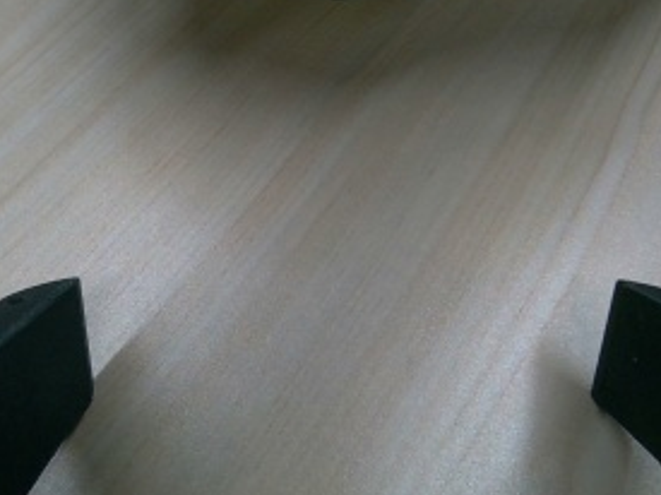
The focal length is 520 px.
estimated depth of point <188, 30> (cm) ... 14.1
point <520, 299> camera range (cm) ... 10.9
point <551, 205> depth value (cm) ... 12.1
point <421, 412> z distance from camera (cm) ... 9.7
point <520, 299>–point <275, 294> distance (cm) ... 5.0
